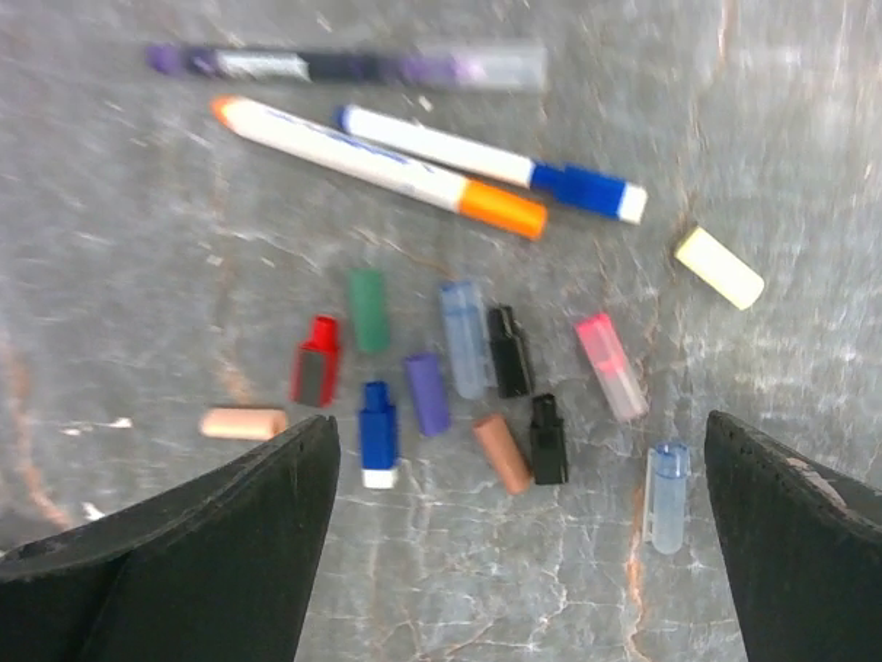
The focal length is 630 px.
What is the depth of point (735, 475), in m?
0.126
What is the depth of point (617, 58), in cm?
21.2
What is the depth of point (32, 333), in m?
0.259
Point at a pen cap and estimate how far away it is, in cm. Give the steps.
Pixel: (421, 363)
Edges: (419, 353), (437, 433)
Apparent span = sqrt((437 - 419)**2 + (433 - 353)**2) = 82 px
True span ~ 3.1 cm
Depth = focal length * true span / apparent span = 630 * 3.1 / 82 = 23.8 cm
